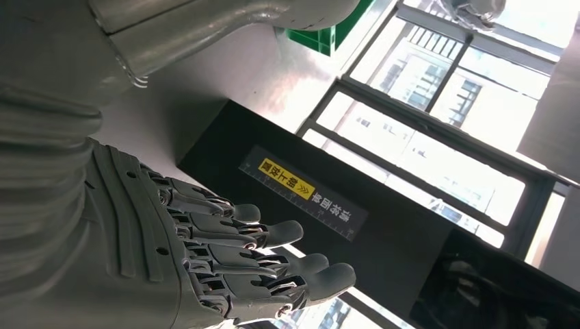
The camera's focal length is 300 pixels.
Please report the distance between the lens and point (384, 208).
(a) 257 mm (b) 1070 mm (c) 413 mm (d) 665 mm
c
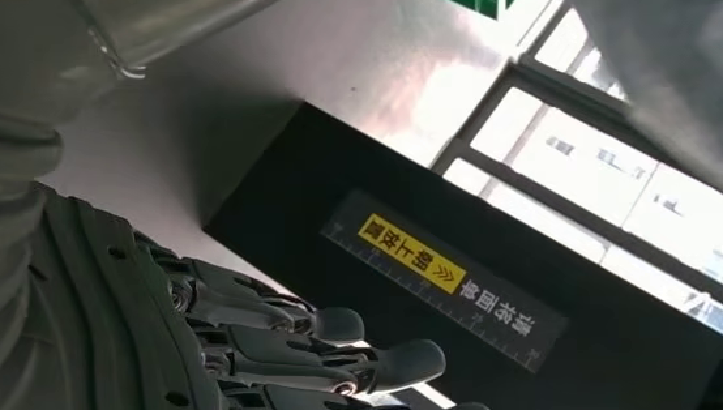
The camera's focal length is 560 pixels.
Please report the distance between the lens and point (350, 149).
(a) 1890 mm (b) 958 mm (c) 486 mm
c
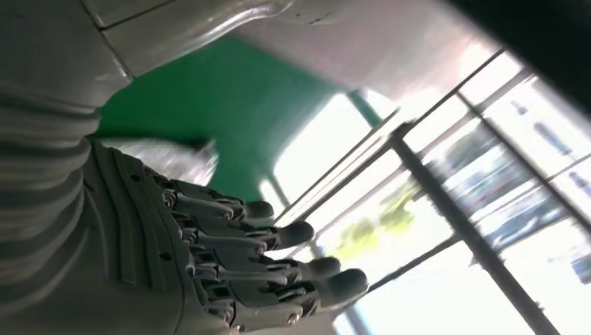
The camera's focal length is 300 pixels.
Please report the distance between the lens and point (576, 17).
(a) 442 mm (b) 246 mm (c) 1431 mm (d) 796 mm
b
